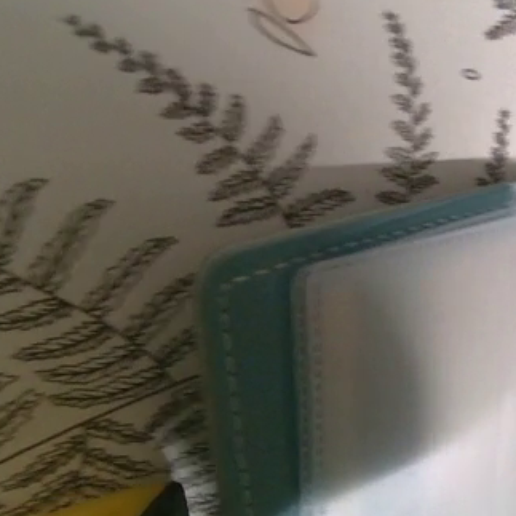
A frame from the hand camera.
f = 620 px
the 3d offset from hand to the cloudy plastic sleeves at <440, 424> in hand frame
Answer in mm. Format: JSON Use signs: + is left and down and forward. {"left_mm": -14, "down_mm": -3, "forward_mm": 16}
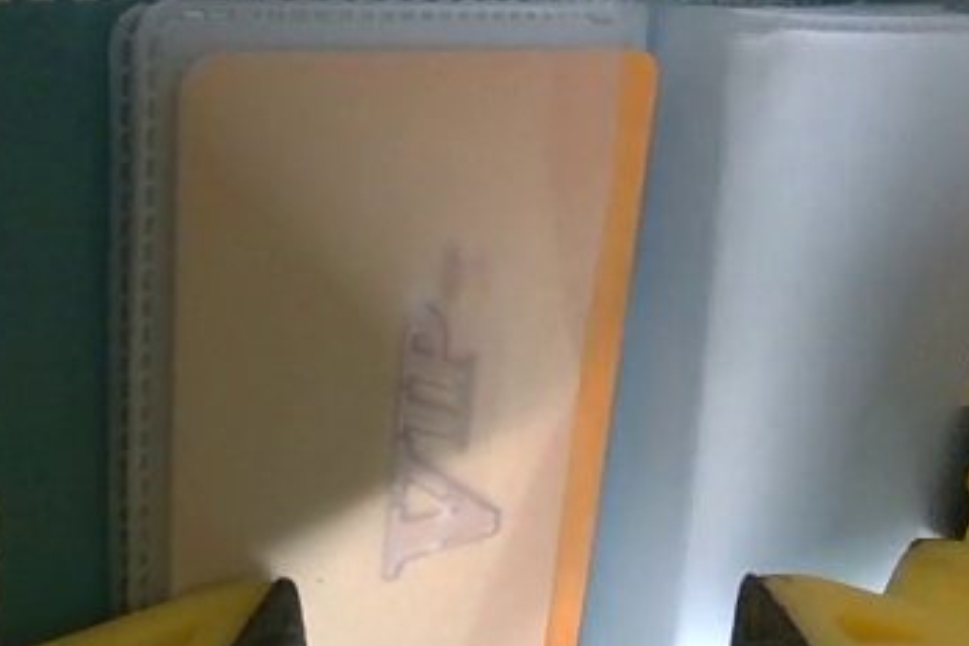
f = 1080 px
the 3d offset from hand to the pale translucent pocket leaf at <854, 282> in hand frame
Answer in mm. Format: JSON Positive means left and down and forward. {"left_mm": -42, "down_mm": -8, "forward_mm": 48}
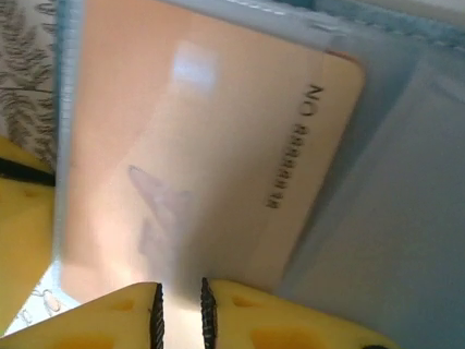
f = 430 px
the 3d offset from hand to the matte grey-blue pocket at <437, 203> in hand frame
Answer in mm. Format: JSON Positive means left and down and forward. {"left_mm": -39, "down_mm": -35, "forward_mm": -14}
